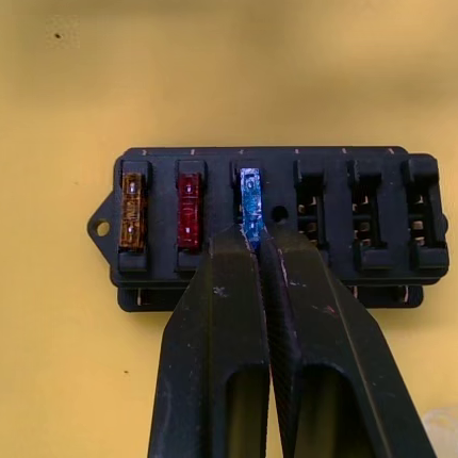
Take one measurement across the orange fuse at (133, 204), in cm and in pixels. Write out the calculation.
Physical size ≈ 2.1 cm
Edges: (131, 250), (135, 172)
Apparent size = √((135 - 131)² + (250 - 172)²) = 78 px
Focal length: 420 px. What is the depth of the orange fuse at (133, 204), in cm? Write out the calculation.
Depth = focal length · physical size / apparent size = 420 · 2.1 / 78 = 11.3 cm
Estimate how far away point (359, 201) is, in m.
0.116
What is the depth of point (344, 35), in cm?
16.1
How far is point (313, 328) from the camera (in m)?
0.062
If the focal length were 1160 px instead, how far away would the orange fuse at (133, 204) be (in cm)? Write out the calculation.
Depth = focal length · physical size / apparent size = 1160 · 2.1 / 78 = 31.2 cm
